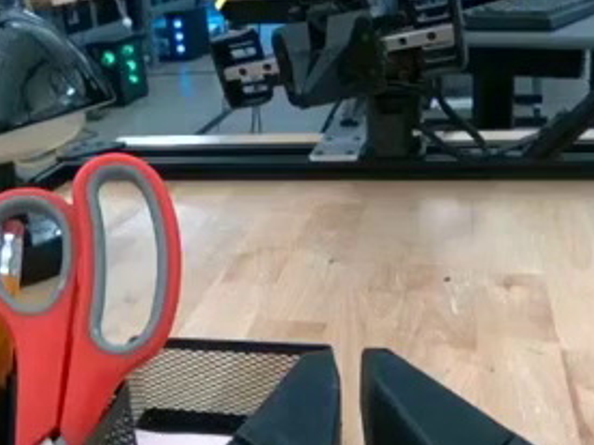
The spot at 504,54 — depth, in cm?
~105.7 centimetres
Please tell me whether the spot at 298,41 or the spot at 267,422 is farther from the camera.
The spot at 298,41
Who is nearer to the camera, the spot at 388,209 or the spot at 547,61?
The spot at 388,209
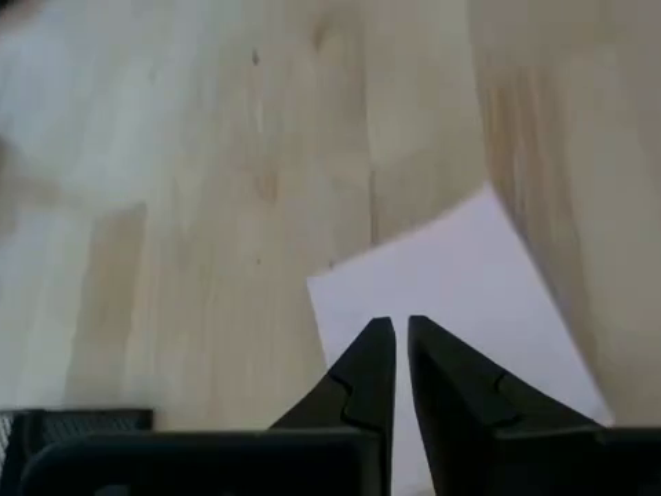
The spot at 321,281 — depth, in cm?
~17.7 centimetres
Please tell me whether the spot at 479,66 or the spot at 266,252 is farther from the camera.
The spot at 266,252
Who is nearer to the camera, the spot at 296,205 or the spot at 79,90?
The spot at 296,205
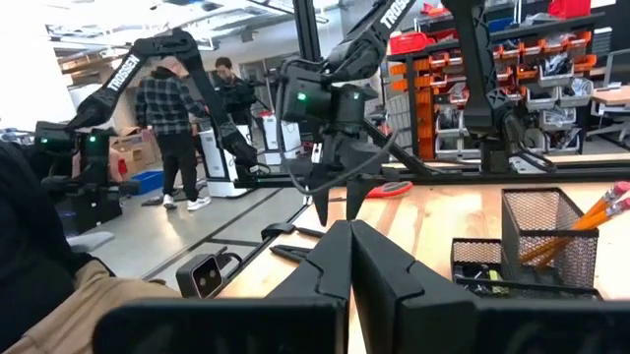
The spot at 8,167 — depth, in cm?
~38.0 centimetres
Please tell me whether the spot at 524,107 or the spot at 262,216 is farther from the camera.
The spot at 262,216
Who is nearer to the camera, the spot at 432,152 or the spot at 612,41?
The spot at 432,152
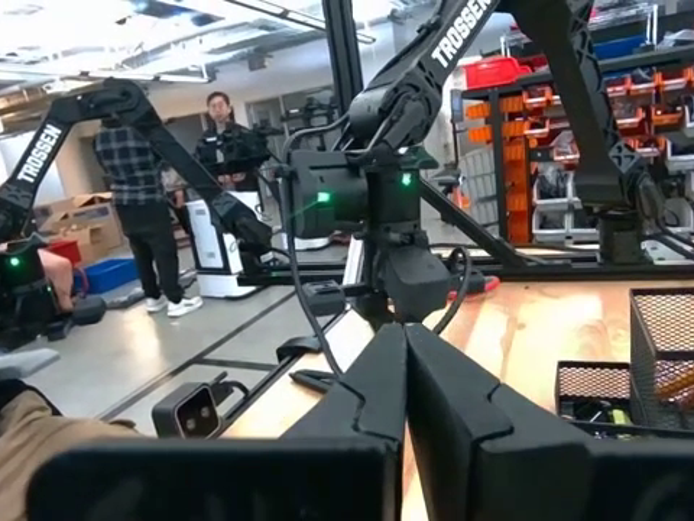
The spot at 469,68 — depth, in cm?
~249.1 centimetres
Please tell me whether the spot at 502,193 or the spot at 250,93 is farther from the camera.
The spot at 250,93
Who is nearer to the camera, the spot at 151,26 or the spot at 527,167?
The spot at 527,167
